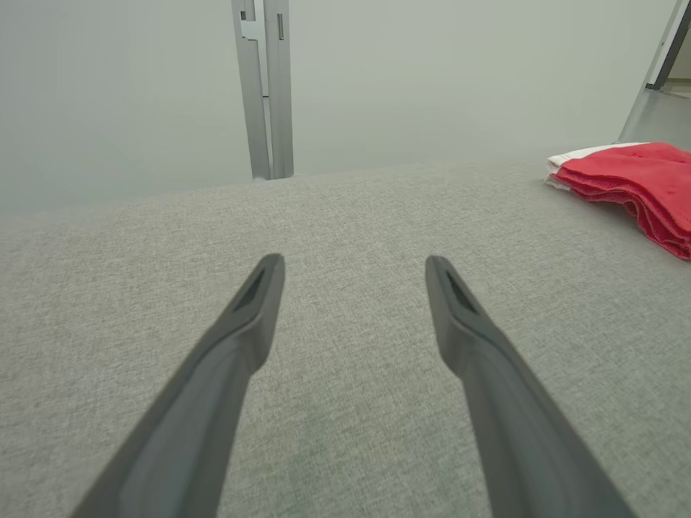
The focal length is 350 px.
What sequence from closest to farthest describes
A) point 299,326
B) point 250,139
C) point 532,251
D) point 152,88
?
point 299,326, point 532,251, point 152,88, point 250,139

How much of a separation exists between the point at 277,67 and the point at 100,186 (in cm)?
34.9

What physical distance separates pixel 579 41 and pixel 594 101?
0.600 ft

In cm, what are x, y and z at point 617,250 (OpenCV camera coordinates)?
(20.2, -0.6, 25.6)

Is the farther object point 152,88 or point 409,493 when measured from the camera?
point 152,88

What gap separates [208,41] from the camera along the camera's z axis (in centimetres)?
50.4

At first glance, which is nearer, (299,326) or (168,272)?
(299,326)

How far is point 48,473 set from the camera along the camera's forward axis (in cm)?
12.4

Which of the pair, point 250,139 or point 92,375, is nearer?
point 92,375

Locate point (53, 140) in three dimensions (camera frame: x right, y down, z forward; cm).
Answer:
(-43.5, -17.6, 50.3)

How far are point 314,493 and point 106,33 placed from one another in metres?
0.60

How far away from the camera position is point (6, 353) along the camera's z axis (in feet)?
0.53

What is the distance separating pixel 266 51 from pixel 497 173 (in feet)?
1.33

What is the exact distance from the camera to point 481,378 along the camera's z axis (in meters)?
0.07

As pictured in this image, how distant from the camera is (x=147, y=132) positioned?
21.44 inches

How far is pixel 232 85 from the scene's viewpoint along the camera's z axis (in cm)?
55.0

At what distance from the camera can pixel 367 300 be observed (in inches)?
7.88

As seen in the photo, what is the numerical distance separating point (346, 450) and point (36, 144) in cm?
63.1

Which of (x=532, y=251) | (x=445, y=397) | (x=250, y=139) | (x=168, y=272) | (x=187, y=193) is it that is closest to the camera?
(x=445, y=397)

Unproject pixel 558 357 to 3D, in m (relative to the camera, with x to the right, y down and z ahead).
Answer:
(0.107, 0.050, 0.176)

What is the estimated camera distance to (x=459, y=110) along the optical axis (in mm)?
722

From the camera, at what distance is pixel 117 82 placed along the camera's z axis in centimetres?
49.2

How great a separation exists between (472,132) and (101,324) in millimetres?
782
